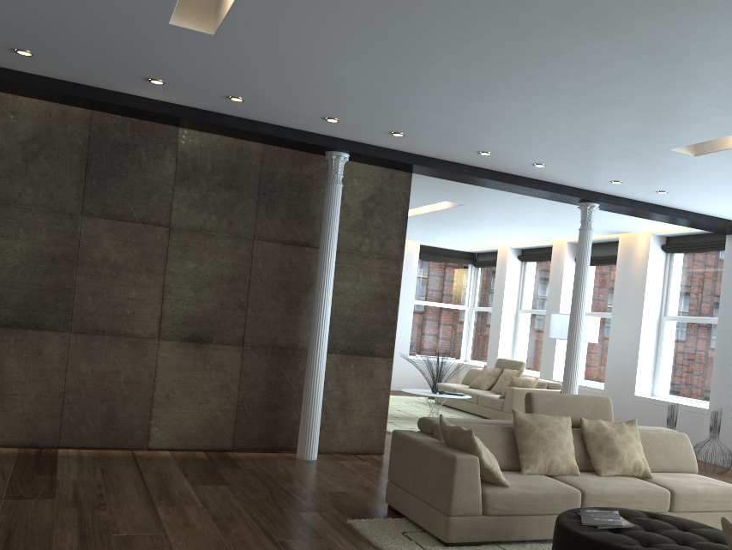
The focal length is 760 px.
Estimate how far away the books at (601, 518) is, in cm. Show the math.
Opposite edges: (580, 517), (621, 519)
Actual size ≈ 23.5 cm
Size in the image = √((621 - 580)² + (519 - 517)²) = 41 px
Distance = focal length × actual size / size in the image = 760 × 23.5 / 41 = 435.6 cm
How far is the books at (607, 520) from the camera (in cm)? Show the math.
Opposite edges: (581, 523), (633, 524)
Actual size ≈ 29.4 cm
Size in the image = √((633 - 581)² + (524 - 523)²) = 52 px
Distance = focal length × actual size / size in the image = 760 × 29.4 / 52 = 429.7 cm
